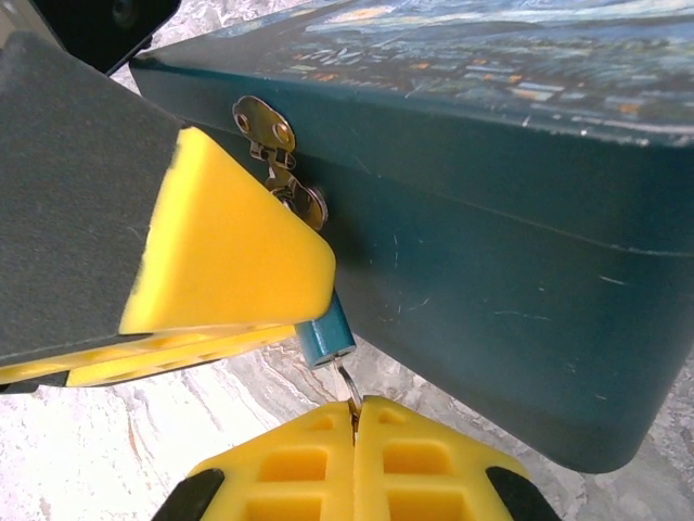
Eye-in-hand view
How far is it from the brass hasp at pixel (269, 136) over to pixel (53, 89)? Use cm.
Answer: 3.9 cm
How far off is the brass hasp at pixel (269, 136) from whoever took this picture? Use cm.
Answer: Estimated at 9.2 cm.
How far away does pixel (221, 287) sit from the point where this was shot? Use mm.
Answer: The camera is 68 mm from pixel (221, 287).
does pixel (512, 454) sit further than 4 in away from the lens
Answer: Yes.
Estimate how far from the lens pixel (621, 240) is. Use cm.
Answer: The camera is 5.1 cm from pixel (621, 240).
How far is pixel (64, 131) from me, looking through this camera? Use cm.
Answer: Roughly 6.4 cm.
